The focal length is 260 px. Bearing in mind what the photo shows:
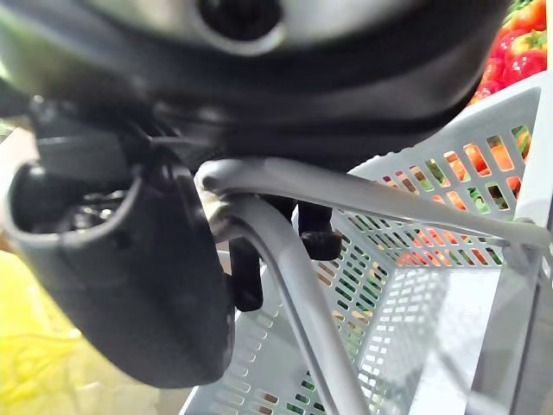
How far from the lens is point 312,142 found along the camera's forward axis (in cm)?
6.2

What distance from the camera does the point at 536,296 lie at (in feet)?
0.356

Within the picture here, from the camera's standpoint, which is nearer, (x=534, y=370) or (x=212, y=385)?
(x=534, y=370)

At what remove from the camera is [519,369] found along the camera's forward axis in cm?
10.2

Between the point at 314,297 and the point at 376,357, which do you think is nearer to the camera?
the point at 314,297

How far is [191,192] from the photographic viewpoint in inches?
2.37

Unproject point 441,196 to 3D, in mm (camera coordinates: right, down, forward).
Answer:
(175, -17, 287)

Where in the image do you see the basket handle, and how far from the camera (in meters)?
(285, 187), 0.068 meters

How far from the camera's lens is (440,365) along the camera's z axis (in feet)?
0.911

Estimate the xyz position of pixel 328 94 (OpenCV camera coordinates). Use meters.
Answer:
(0.009, -0.022, 0.049)

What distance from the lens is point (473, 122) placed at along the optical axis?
203 mm

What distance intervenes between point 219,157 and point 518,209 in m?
0.163

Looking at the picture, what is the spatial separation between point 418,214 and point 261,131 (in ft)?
0.205

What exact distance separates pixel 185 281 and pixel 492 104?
0.794ft

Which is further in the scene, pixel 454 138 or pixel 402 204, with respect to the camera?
pixel 454 138

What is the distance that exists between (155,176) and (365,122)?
4.6 cm

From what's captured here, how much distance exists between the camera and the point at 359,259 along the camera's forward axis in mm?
363

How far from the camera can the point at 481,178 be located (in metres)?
0.236
